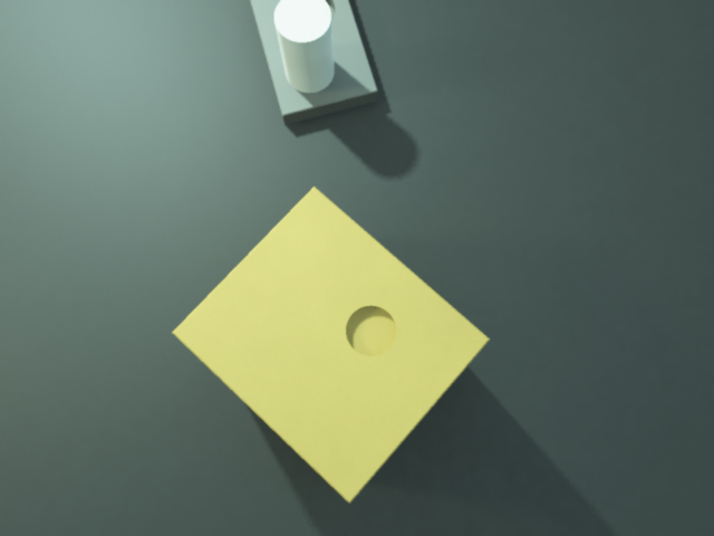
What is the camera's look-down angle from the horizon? Around 77°.
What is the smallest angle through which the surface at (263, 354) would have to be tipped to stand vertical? Around 90°.
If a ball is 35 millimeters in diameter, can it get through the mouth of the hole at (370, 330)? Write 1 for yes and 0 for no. 0
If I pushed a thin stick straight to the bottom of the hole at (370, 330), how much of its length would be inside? Around 3 millimeters.
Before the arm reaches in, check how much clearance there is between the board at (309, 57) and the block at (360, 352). Around 62 millimeters.
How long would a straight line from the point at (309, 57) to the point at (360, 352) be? Around 137 millimeters.
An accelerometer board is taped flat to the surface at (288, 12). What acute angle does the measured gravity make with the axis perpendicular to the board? Around 0°.
